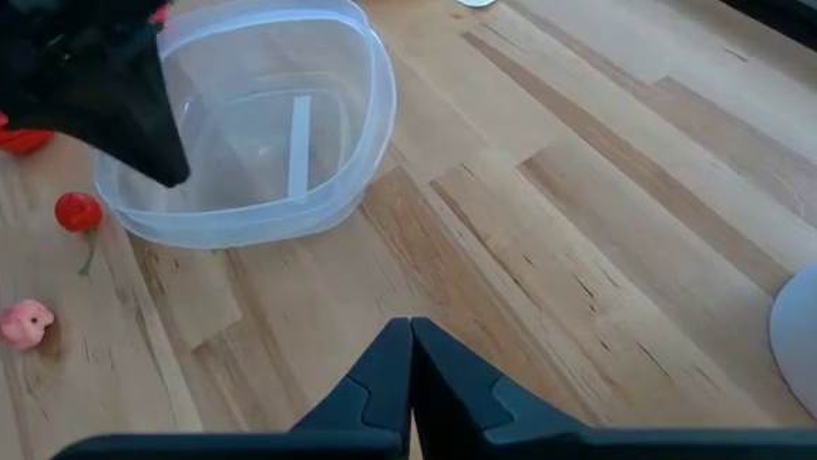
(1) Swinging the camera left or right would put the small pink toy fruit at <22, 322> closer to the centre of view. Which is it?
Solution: Left.
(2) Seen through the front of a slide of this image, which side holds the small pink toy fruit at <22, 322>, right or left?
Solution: Left.
